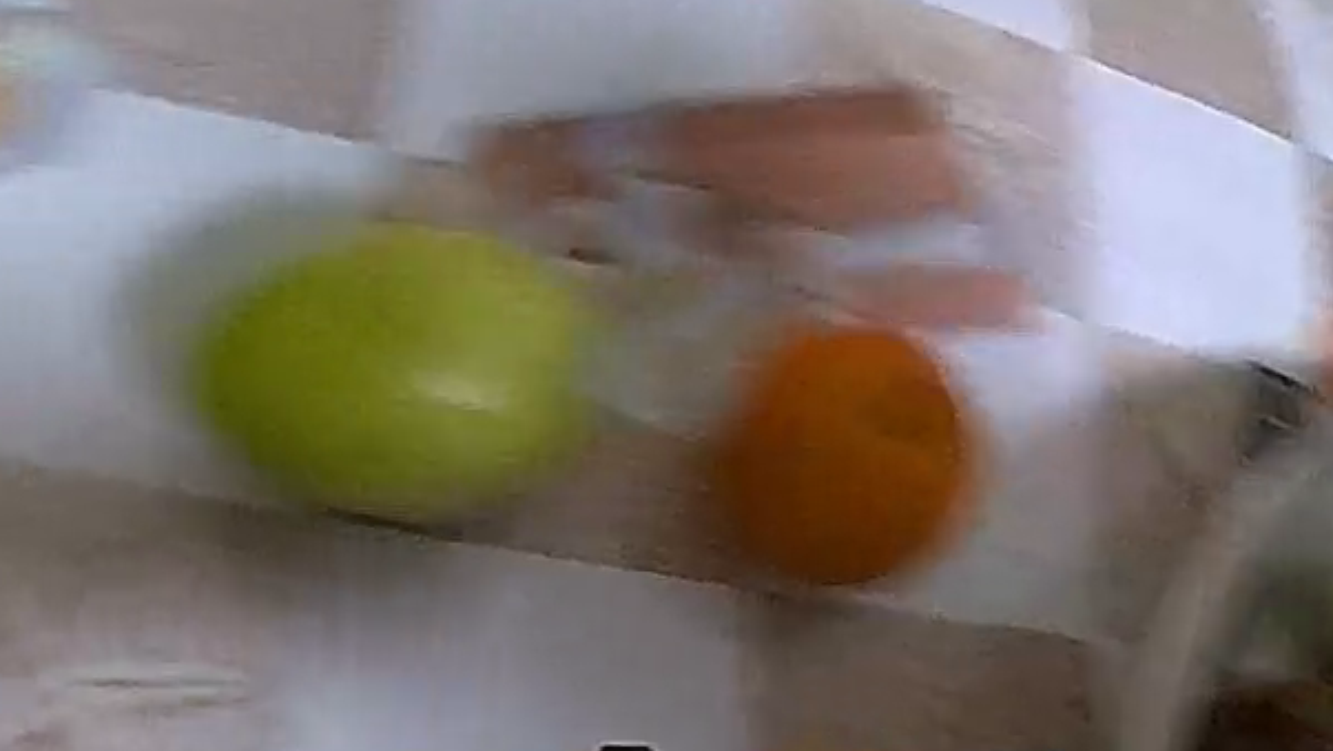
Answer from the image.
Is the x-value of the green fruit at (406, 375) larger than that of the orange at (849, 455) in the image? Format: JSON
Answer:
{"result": "no"}
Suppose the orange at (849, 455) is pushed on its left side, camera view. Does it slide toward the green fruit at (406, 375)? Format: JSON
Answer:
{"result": "no"}
